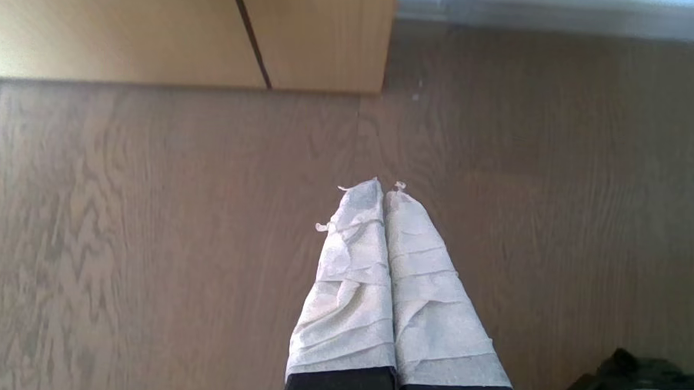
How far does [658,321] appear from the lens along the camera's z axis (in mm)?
658

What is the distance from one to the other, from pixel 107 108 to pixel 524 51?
0.60 metres

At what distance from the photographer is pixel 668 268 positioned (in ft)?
2.20

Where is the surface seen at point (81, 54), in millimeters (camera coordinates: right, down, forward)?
(-336, -178, 627)

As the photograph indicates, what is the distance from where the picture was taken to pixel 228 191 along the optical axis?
689mm

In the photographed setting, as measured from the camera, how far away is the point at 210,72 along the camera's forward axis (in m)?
0.66

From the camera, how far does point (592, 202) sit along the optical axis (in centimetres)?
68.9

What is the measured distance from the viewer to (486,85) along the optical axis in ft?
2.37

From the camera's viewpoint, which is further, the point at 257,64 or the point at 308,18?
the point at 257,64

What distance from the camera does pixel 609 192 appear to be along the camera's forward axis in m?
0.69

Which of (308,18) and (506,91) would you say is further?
(506,91)

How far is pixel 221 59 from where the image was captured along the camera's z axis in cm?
62.4

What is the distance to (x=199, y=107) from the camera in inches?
28.06

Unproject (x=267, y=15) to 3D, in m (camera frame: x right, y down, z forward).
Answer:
(-0.084, -0.186, 0.527)

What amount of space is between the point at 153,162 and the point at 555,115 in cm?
56.9

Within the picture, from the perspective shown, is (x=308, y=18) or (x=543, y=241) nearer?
(x=308, y=18)

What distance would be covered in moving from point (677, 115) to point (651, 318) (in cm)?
28.6

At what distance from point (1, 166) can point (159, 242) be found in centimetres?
26.1

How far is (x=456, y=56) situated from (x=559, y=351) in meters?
0.43

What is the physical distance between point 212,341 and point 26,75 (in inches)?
17.88

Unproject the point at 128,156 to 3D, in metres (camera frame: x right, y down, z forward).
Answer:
(-0.310, -0.054, 0.698)
